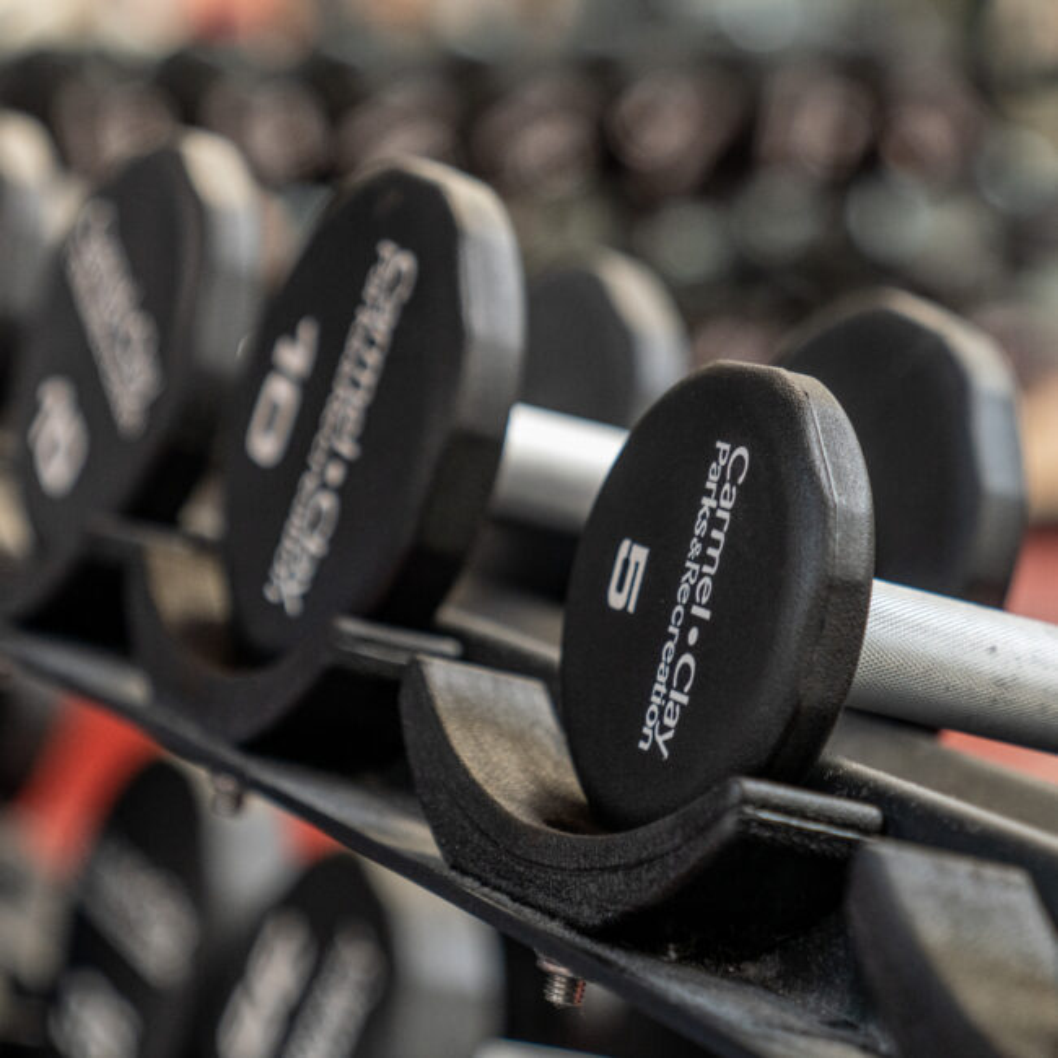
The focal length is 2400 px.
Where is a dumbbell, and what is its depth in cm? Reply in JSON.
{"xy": [363, 485], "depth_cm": 61.8}
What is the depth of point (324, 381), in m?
0.65
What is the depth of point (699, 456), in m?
0.53
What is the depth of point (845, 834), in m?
0.50
